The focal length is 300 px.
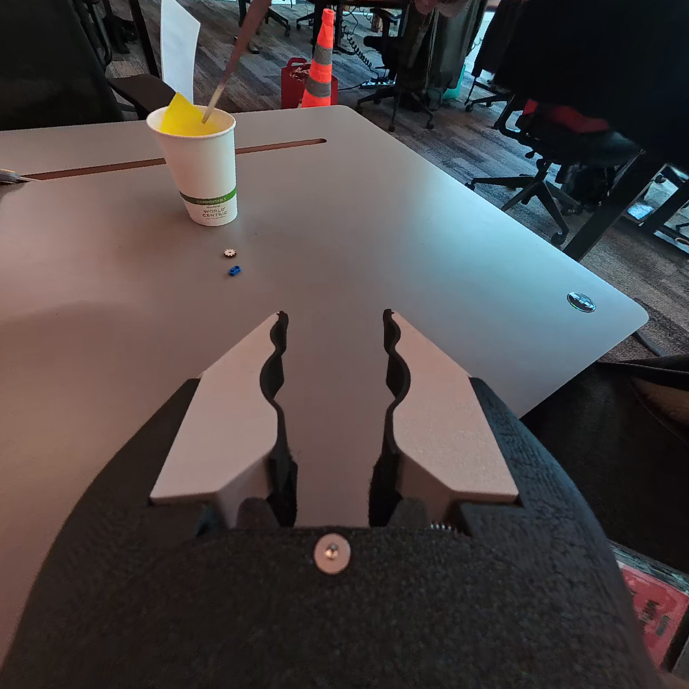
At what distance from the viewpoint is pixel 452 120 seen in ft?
9.145

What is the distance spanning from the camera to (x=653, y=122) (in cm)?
21.4

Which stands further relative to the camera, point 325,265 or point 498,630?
point 325,265

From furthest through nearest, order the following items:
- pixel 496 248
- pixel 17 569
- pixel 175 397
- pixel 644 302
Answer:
pixel 644 302, pixel 496 248, pixel 17 569, pixel 175 397

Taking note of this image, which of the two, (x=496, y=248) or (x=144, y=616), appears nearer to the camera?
(x=144, y=616)

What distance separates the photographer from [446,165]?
2.207 meters

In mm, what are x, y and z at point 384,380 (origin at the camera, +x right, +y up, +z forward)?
(38, -35, 294)

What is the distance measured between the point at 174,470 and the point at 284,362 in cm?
22.7

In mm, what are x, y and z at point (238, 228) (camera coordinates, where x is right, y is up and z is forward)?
(-143, 154, 403)

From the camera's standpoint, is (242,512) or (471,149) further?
(471,149)

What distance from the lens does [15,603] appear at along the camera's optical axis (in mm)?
174

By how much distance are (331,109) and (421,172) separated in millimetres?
315

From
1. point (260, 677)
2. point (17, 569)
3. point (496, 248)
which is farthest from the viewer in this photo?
point (496, 248)

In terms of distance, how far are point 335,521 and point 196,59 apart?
170.16 inches

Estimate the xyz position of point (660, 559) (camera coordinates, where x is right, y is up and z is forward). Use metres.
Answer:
(0.232, -0.159, 0.231)

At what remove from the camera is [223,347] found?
0.292 meters

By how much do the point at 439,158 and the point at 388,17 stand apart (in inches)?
36.94

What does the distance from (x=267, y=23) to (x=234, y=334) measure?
236.74 inches

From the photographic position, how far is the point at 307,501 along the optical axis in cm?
22.5

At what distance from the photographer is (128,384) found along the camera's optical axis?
25.8 centimetres

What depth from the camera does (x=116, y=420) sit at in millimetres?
240

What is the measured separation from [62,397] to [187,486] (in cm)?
26.9

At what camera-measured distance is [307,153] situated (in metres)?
0.556
